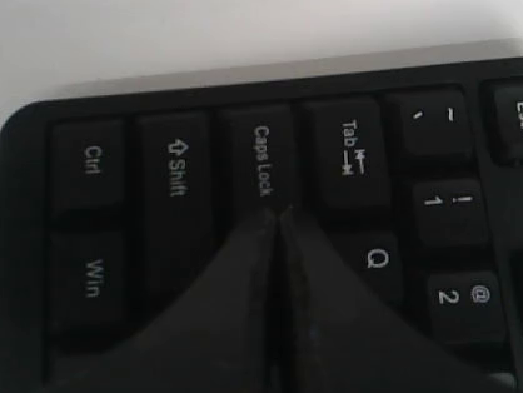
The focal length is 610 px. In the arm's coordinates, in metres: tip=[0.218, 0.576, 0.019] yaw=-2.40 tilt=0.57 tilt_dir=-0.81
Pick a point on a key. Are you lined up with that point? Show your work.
Key: pixel (349, 157)
Where the gripper would land: (274, 278)
Offset right in the picture ≈ 0.015 m
Offset up in the picture ≈ 0.027 m
Picture right, in the arm's axes = (cos(yaw), sin(yaw)) = (cos(-2.40), sin(-2.40)) = (-0.737, -0.675)
Picture up, in the arm's axes = (-sin(yaw), cos(yaw)) = (0.675, -0.737)
Move = offset right × picture right + offset up × picture up = 0.015 × (-0.737, -0.675) + 0.027 × (0.675, -0.737) = (0.007, -0.030) m
Goal = tip + move = (0.218, 0.576) + (0.007, -0.030) = (0.225, 0.546) m
Distance to move = √(0.007² + (-0.030)²) = 0.031 m
Lined up (within 0.02 m)? 0.031 ≥ 0.02, so no
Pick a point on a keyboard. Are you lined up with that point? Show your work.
Keyboard: pixel (461, 184)
Where the gripper would land: (274, 278)
Offset right in the picture ≈ 0.039 m
Offset up in the picture ≈ 0.022 m
Picture right, in the arm's axes = (cos(yaw), sin(yaw)) = (cos(-2.40), sin(-2.40)) = (-0.737, -0.675)
Picture up, in the arm's axes = (-sin(yaw), cos(yaw)) = (0.675, -0.737)
Move = offset right × picture right + offset up × picture up = 0.039 × (-0.737, -0.675) + 0.022 × (0.675, -0.737) = (-0.014, -0.043) m
Goal = tip + move = (0.218, 0.576) + (-0.014, -0.043) = (0.204, 0.533) m
Distance to move = √((-0.014)² + (-0.043)²) = 0.045 m
Lined up (within 0.02 m)? 0.045 ≥ 0.02, so no
